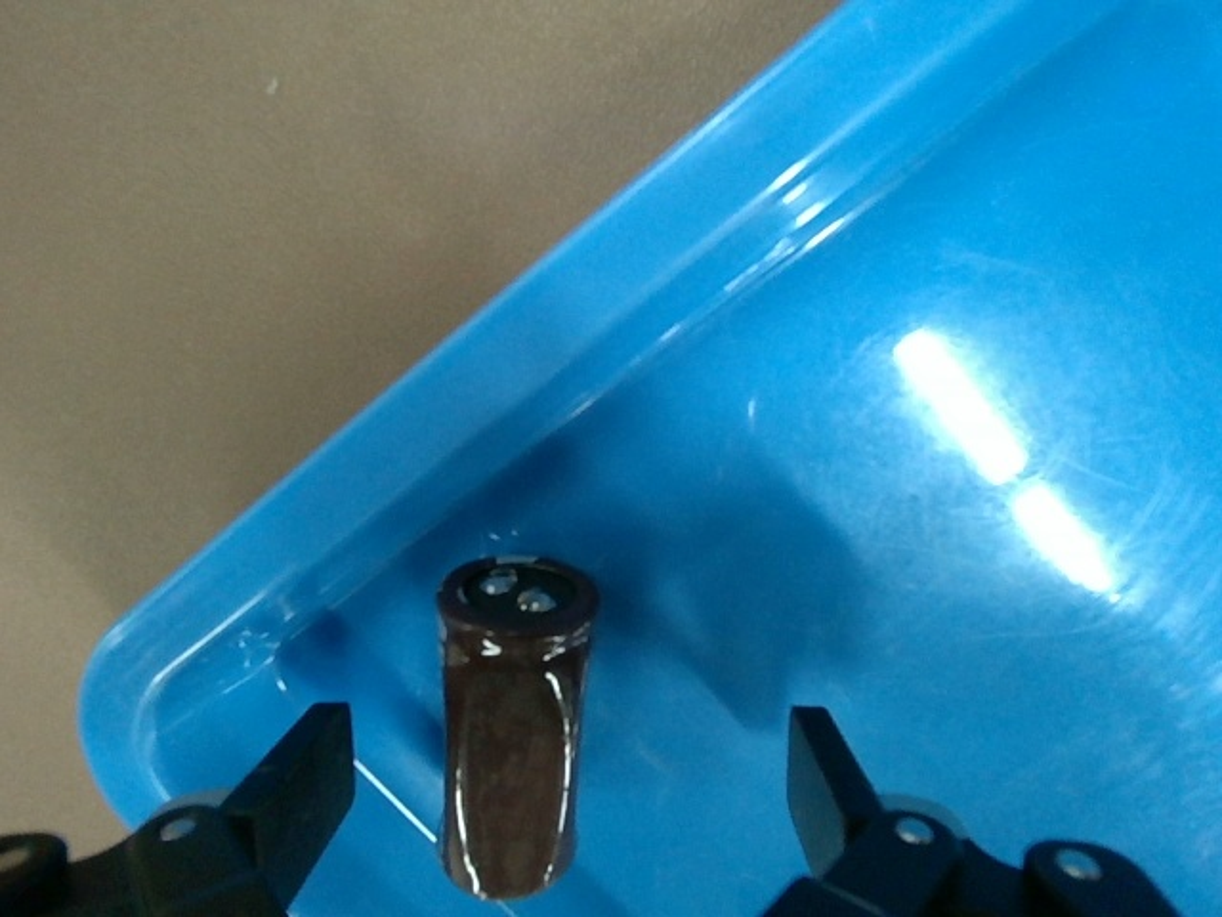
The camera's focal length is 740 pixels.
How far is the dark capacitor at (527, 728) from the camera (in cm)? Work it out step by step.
True size ≈ 2.4 cm
Edge pixels: (445, 728), (581, 728)
Size in the image = 581 - 445 = 136 px
Depth = focal length * true size / size in the image = 740 * 2.4 / 136 = 13.1 cm
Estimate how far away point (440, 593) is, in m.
0.132
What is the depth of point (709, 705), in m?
0.157
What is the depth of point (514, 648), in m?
0.124
